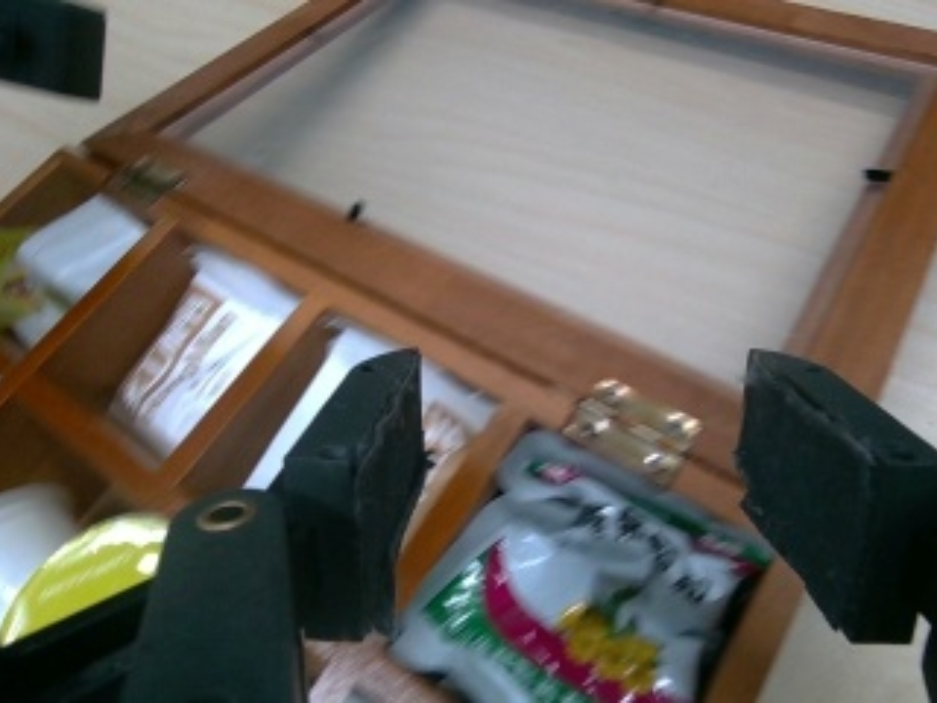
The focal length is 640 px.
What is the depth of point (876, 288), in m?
0.152
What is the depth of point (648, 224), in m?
0.221
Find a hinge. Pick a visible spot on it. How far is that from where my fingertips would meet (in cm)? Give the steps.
Where the fingertips would meet: pixel (575, 400), depth ~ 11.2 cm
Hinge: pixel (636, 426), depth ~ 13.4 cm
Forward = object depth - fingertip depth = 13.4 - 11.2 = 2.2 cm
Right of the fingertips ~ 1.5 cm
Down from the fingertips ~ 0.7 cm
Distance = sqrt(forward**2 + right**2 + down**2) = sqrt(2.2**2 + 1.5**2 + 0.7**2) = 2.8 cm
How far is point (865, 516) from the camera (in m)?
0.067
